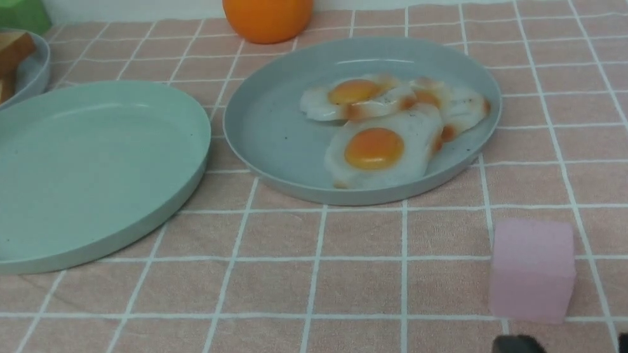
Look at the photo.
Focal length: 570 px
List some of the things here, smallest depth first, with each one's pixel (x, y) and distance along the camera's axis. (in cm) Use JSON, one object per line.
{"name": "pink block", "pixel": [533, 272], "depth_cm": 25.1}
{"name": "fried egg", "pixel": [396, 148], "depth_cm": 35.6}
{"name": "fried egg", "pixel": [461, 108], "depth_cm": 38.2}
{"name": "fried egg", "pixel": [366, 96], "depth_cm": 39.7}
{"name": "blue-gray plate", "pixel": [265, 126], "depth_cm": 40.8}

